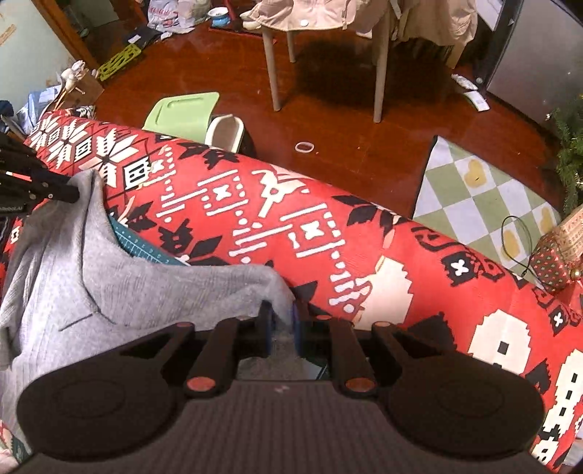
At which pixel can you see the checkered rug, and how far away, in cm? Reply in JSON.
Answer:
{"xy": [484, 204], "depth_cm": 65.9}

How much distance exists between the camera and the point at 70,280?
20.4 centimetres

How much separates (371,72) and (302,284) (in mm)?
1085

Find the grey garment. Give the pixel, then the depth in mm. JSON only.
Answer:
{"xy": [109, 291], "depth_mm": 188}

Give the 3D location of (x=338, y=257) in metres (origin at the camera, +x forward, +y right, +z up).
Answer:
(0.189, 0.040, -0.011)

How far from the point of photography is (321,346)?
0.299 ft

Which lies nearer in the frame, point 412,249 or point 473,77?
point 412,249

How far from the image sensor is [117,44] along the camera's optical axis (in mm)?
1365

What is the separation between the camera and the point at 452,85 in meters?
0.839

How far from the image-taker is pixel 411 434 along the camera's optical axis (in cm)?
3.7

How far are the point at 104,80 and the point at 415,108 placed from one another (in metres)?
1.655

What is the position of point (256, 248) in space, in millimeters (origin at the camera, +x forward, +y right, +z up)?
(200, -18, -5)

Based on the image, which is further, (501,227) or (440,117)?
(440,117)

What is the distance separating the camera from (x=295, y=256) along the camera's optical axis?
0.194 metres

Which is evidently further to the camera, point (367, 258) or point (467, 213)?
point (467, 213)

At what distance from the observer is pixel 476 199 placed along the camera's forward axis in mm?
668

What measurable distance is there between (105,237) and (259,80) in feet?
3.305

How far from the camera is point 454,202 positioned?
0.678m

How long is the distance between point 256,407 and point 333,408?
0.053 feet

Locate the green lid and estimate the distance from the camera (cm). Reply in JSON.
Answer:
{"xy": [182, 113], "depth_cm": 50.7}
